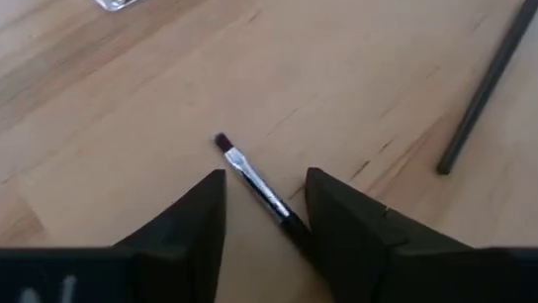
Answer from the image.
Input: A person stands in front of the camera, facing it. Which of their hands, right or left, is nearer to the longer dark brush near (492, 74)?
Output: left
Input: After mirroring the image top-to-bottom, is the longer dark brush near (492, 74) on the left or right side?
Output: right
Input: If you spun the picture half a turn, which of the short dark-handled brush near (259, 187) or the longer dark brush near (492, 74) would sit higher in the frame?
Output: the short dark-handled brush
